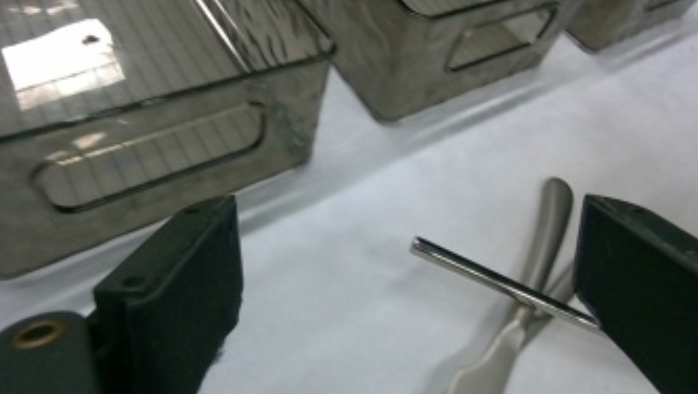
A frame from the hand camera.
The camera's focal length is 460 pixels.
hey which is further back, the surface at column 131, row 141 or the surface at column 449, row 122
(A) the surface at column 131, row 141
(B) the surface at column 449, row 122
B
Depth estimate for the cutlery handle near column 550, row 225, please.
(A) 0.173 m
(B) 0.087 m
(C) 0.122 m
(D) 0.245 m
D
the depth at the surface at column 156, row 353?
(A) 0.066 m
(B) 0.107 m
A
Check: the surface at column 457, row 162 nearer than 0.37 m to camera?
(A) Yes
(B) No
A
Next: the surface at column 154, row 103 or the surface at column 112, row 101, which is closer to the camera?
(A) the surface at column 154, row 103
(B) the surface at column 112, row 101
A
